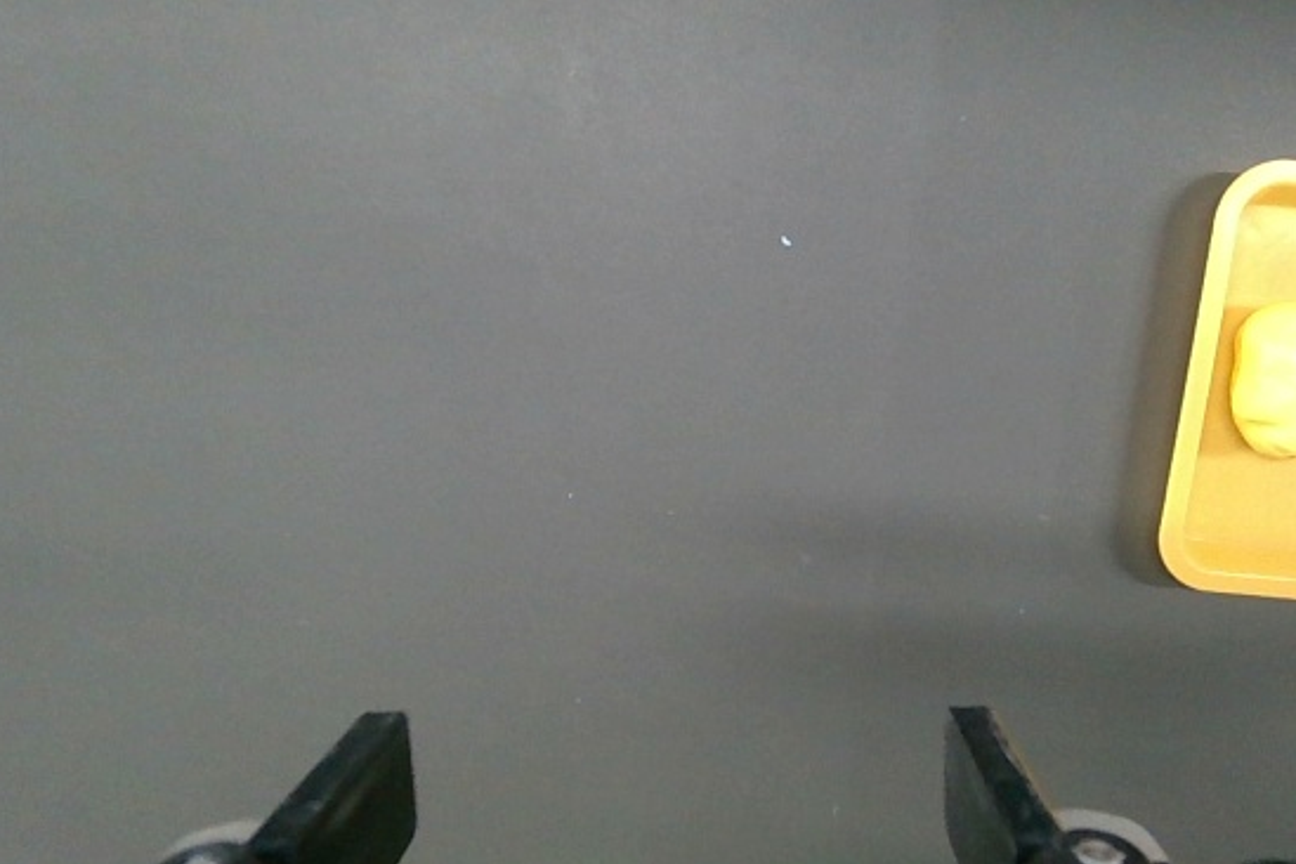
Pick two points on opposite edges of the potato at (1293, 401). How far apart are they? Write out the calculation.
Physical span ≈ 9.0 cm
Endpoints: (1293, 303), (1293, 456)
Apparent span = 456 − 303 = 153 px
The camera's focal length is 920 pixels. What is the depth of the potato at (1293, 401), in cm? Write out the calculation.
Depth = focal length × physical span / apparent span = 920 × 9.0 / 153 = 54.1 cm
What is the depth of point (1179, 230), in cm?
56.2
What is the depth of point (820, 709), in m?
0.63
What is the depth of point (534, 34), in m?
0.55
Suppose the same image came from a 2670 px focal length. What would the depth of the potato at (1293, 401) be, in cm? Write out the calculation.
Depth = focal length × physical span / apparent span = 2670 × 9.0 / 153 = 157.1 cm
